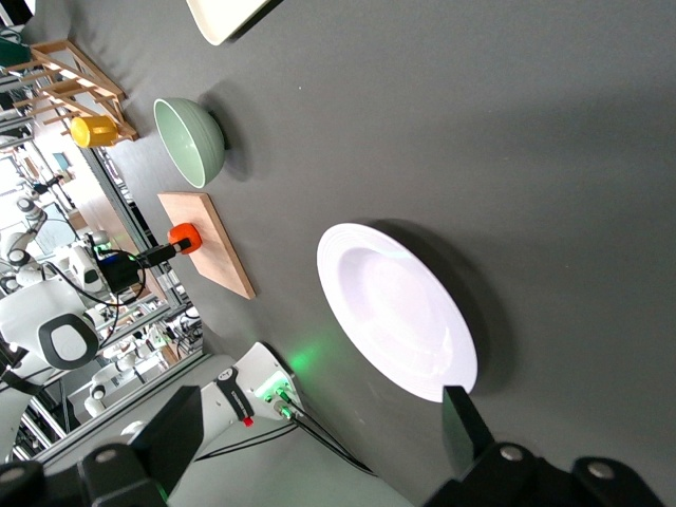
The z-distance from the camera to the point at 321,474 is 92.0 cm.
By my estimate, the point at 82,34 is 88.2 cm from the camera.
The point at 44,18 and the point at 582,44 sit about 134.2 cm from each other.
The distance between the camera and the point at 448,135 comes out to 30.1 cm.
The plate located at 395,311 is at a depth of 46.1 cm.
